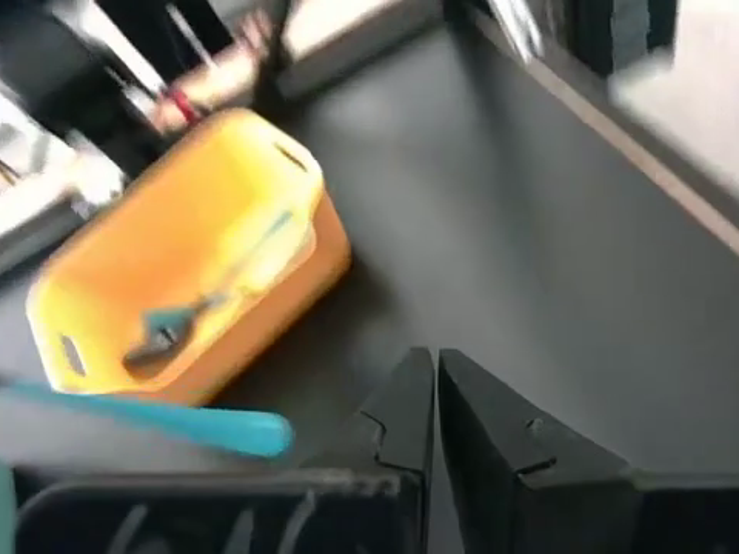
how far is the spot at (x=117, y=383) from the spot at (x=478, y=245) in real life
I need it in mm.
263
how far is the spot at (x=698, y=283) from the spot at (x=347, y=437) in real life
I need it in mm.
257
how far is the spot at (x=538, y=170) from the spot at (x=179, y=228) in real life
I need it in mm.
275
Which of these is closer to the viewer: the spot at (x=478, y=245) or the spot at (x=698, y=283)?
spot at (x=698, y=283)
